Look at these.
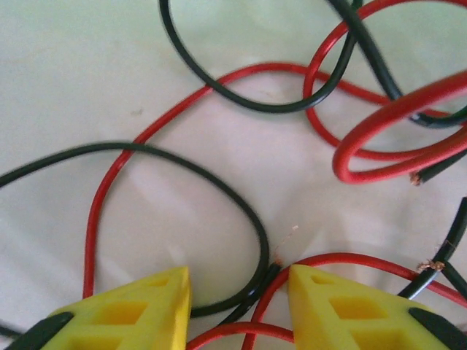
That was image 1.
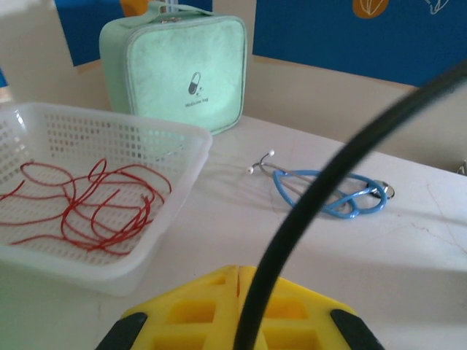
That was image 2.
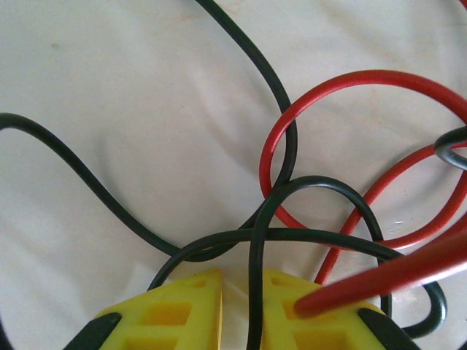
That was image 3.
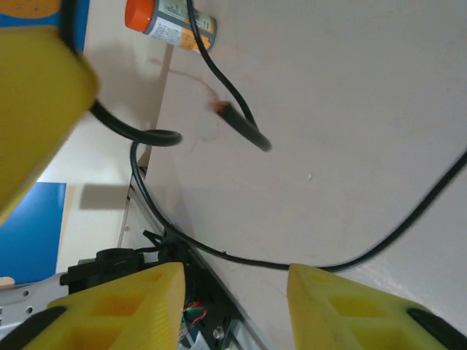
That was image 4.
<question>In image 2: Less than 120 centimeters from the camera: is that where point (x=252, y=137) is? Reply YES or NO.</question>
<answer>YES</answer>
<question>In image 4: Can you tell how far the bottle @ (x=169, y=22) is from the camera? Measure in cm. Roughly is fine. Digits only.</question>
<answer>35</answer>
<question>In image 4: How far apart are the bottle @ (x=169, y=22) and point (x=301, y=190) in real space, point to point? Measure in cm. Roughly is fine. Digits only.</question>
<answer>26</answer>
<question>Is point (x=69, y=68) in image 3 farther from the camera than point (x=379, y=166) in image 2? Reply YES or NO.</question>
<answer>NO</answer>
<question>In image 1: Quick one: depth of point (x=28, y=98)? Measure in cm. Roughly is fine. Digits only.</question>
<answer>11</answer>
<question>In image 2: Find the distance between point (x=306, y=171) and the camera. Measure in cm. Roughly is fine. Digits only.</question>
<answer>52</answer>
